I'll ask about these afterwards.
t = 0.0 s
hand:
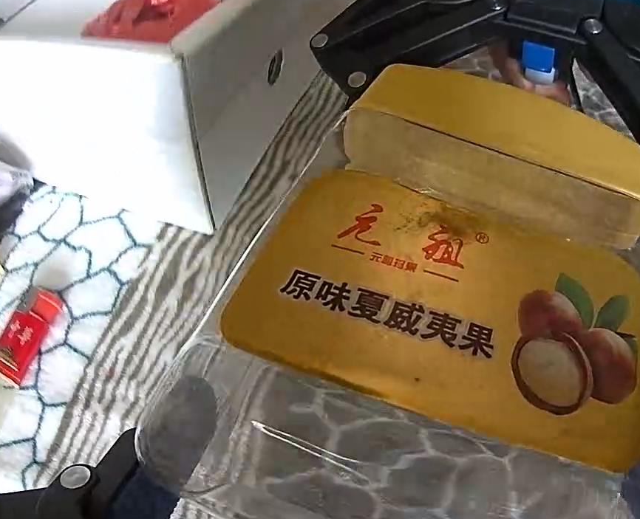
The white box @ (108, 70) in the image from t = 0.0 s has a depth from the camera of 0.149 m.
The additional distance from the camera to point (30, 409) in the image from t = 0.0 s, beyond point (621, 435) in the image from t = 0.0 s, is 0.096 m.
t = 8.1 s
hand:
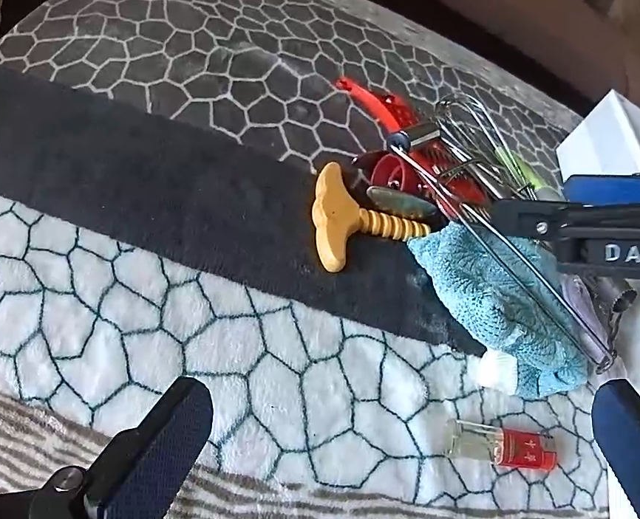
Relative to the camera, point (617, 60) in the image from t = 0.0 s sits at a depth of 0.121 m.
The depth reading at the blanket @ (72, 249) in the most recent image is 0.206 m.
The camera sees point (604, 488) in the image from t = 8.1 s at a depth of 0.236 m.
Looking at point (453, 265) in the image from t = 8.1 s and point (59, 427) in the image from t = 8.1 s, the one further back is point (453, 265) in the image from t = 8.1 s.
